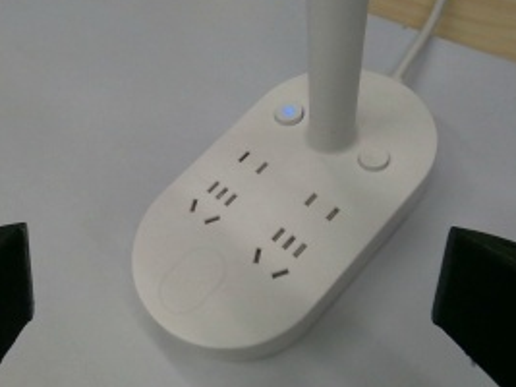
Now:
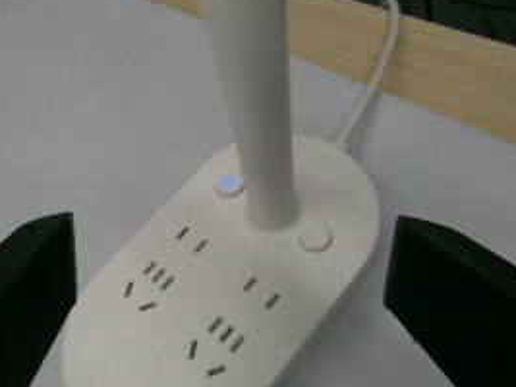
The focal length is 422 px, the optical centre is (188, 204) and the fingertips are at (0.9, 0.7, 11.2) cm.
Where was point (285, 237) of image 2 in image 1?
[344, 158]
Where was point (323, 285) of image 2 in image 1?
[383, 199]
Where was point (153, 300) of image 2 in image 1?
[217, 215]
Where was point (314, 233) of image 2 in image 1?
[372, 154]
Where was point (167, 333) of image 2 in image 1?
[231, 242]
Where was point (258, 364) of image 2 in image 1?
[320, 268]
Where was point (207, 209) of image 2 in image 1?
[268, 136]
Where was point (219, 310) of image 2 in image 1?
[281, 222]
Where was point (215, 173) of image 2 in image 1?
[274, 104]
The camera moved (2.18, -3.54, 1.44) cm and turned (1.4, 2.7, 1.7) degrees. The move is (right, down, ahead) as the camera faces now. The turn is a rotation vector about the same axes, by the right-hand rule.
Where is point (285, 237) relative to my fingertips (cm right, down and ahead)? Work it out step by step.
In image 1: (344, 158)
Lens distortion: small
Corrected for the turn = (344, 158) rotated by (-1.4, -2.7, -1.7) degrees = (320, 165)
Shift in y = 165 − 237 = -72 px
Pixels from centre = 165 − 204 = -39 px
Depth = (focal length × move down − pixels from centre × move ahead) / shift = (422 × (-3.54) − (-39) × 1.44) / (-72) = (-1493.88 − (-56.16)) / (-72) = -1437.72 / (-72) = 20.0 cm
Right of the camera = (x − centre x) × depth / focal length = (285 − 188) × 20.0 / 422 = 4.6 cm
Down from the camera = (y − centre y) × depth / focal length = (237 − 204) × 20.0 / 422 = 1.6 cm
Offset = (right, down, depth) − fingertips = (4.6, 1.6, 20.0) − (0.9, 0.7, 11.2) = (3.7, 0.9, 8.8) cm
If I closed now, would that point be between the fingertips? no
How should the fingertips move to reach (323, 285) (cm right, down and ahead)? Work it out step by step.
In image 1: (383, 199)
Lens distortion: small
Corrected for the turn = (383, 199) rotated by (-1.4, -2.7, -1.7) degrees = (359, 204)
Shift in y = 204 − 285 = -81 px
Pixels from centre = 204 − 204 = 0 px
Depth = (focal length × move down − pixels from centre × move ahead) / shift = (422 × (-3.54) − 0 × 1.44) / (-81) = (-1493.88 − 0) / (-81) = -1493.88 / (-81) = 18.4 cm
Right of the camera = (x − centre x) × depth / focal length = (323 − 188) × 18.4 / 422 = 5.9 cm
Down from the camera = (y − centre y) × depth / focal length = (285 − 204) × 18.4 / 422 = 3.5 cm
Offset = (right, down, depth) − fingertips = (5.9, 3.5, 18.4) − (0.9, 0.7, 11.2) = (5.0, 2.8, 7.2) cm
If I closed now, would that point be between the fingertips? no
